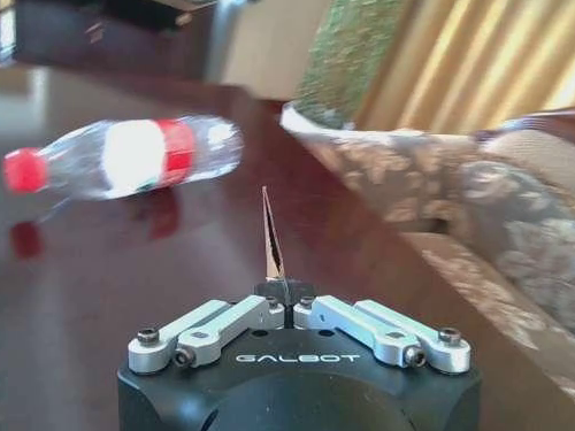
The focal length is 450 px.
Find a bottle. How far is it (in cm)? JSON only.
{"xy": [108, 160], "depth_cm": 36.0}
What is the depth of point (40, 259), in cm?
32.0
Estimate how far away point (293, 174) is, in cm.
52.7
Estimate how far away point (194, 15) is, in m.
2.23
